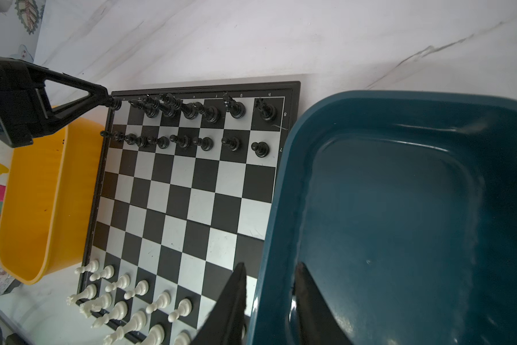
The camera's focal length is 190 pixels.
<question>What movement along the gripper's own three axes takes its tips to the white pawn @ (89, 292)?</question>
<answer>It needs 10.1 inches left, 7.6 inches down and 4.4 inches forward.</answer>
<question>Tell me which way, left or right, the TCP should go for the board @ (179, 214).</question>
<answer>The answer is left.</answer>
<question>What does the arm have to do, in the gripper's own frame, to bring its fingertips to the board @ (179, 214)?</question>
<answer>The fingertips will meet the board @ (179, 214) after a gripper-frame move of 4.3 inches left, 2.9 inches down and 5.0 inches forward.</answer>
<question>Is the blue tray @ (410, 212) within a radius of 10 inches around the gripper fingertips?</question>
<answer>Yes.</answer>
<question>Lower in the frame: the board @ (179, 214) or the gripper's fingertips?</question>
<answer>The gripper's fingertips are lower in the frame.</answer>
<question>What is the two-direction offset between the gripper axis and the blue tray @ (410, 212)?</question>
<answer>The sideways and vertical offset from the gripper's axis to the blue tray @ (410, 212) is 5.0 inches right and 1.0 inches down.</answer>
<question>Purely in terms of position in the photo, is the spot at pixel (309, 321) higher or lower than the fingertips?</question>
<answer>In the photo, the spot at pixel (309, 321) appears lower than the fingertips.</answer>
